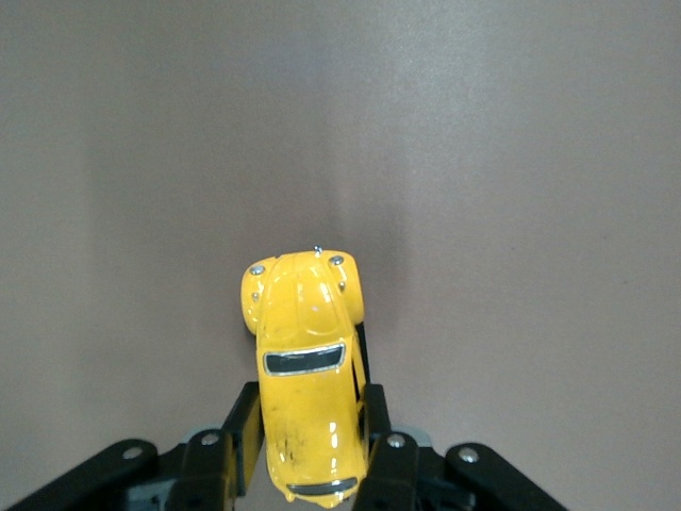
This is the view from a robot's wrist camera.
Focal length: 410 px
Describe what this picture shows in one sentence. A black two-fingered gripper holds a yellow toy car in front of a plain grey surface.
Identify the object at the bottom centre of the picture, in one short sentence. It is a yellow toy car shaped like a Beetle.
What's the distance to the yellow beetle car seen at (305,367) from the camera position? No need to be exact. 14 centimeters.
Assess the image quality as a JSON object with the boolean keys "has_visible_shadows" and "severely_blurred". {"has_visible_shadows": true, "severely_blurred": false}
